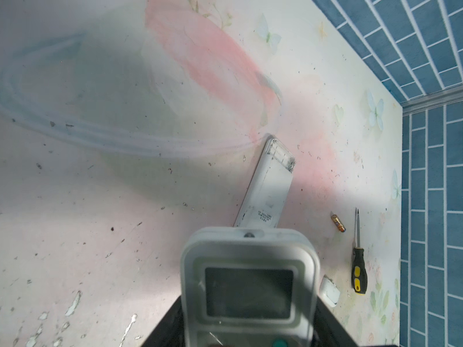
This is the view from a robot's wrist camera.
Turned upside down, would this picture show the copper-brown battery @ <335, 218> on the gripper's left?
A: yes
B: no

A

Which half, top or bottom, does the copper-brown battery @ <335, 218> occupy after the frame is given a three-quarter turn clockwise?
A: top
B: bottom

A

